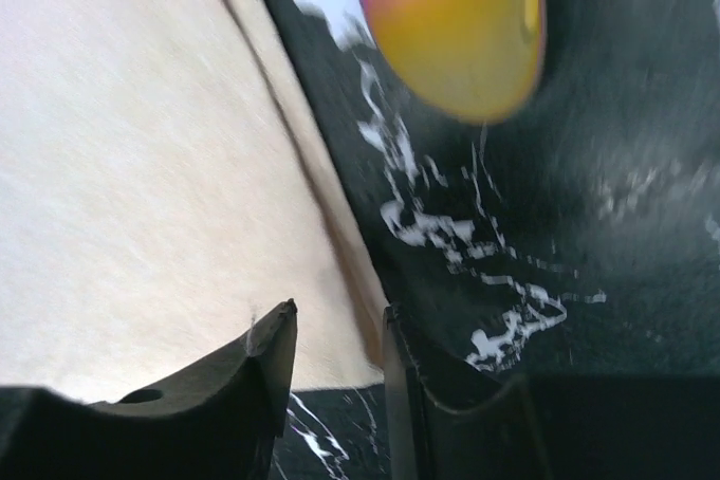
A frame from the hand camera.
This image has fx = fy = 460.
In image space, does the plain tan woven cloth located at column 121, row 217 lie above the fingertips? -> yes
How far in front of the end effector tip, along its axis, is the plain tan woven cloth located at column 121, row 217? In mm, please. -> 65 mm
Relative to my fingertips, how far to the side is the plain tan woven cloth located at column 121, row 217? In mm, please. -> 99 mm left
